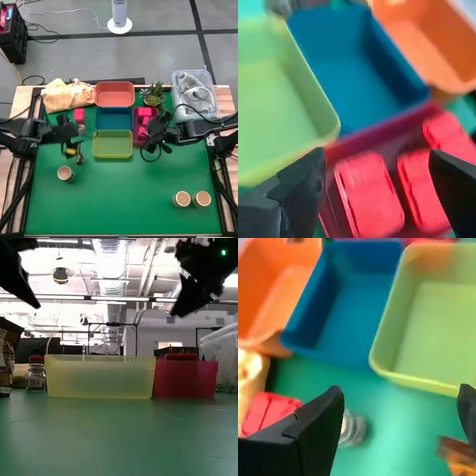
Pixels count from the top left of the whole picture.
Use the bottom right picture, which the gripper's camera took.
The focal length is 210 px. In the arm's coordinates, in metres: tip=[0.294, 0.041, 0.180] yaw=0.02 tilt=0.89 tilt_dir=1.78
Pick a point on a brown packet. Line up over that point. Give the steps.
Brown packet: pixel (454, 453)
Going straight down, the gripper lands at: (422, 446)
Gap right in the image ≈ 0.027 m
Gap up in the image ≈ -0.022 m
Image right, in the arm's axes = (cos(yaw), sin(yaw)) = (cos(0.02), sin(0.02)) = (1.000, 0.020)
Image up, in the arm's axes = (-sin(yaw), cos(yaw)) = (-0.020, 1.000)
Move = gap right * image right + gap up * image up = 0.027 * (1.000, 0.020) + (-0.022) * (-0.020, 1.000) = (0.027, -0.021) m
Target = tip + move = (0.294, 0.041) + (0.027, -0.021) = (0.321, 0.020) m
Distance to move = sqrt(0.027^2 + (-0.021)^2) = 0.034 m
Lined up already (within 0.02 m)? 0.034 >= 0.02, so no
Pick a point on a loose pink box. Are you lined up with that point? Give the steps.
Loose pink box: pixel (266, 413)
Going straight down, the gripper lands at: (422, 446)
Gap right in the image ≈ -0.160 m
Gap up in the image ≈ 0.025 m
Image right, in the arm's axes = (cos(yaw), sin(yaw)) = (cos(0.02), sin(0.02)) = (1.000, 0.020)
Image up, in the arm's axes = (-sin(yaw), cos(yaw)) = (-0.020, 1.000)
Move = gap right * image right + gap up * image up = -0.160 * (1.000, 0.020) + 0.025 * (-0.020, 1.000) = (-0.161, 0.022) m
Target = tip + move = (0.294, 0.041) + (-0.161, 0.022) = (0.133, 0.063) m
Distance to move = sqrt((-0.161)^2 + 0.022^2) = 0.162 m
Lined up (within 0.02 m)? 0.162 >= 0.02, so no
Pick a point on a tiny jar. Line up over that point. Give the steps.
Tiny jar: pixel (350, 427)
Going straight down, the gripper lands at: (422, 446)
Gap right in the image ≈ -0.081 m
Gap up in the image ≈ 0.018 m
Image right, in the arm's axes = (cos(yaw), sin(yaw)) = (cos(0.02), sin(0.02)) = (1.000, 0.020)
Image up, in the arm's axes = (-sin(yaw), cos(yaw)) = (-0.020, 1.000)
Move = gap right * image right + gap up * image up = -0.081 * (1.000, 0.020) + 0.018 * (-0.020, 1.000) = (-0.081, 0.016) m
Target = tip + move = (0.294, 0.041) + (-0.081, 0.016) = (0.213, 0.057) m
Distance to move = sqrt((-0.081)^2 + 0.016^2) = 0.083 m
Lined up already (within 0.02 m)? 0.083 >= 0.02, so no
